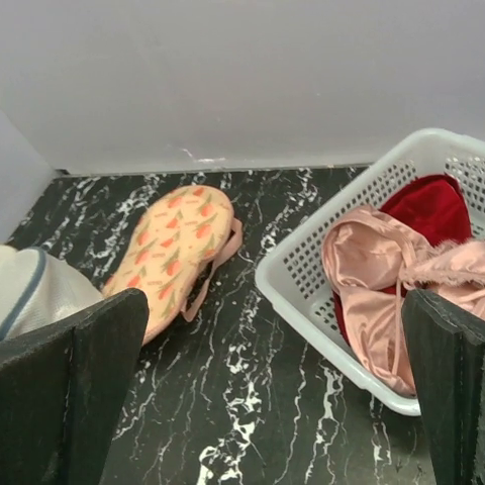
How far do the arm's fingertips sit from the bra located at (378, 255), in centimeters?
44.2 cm
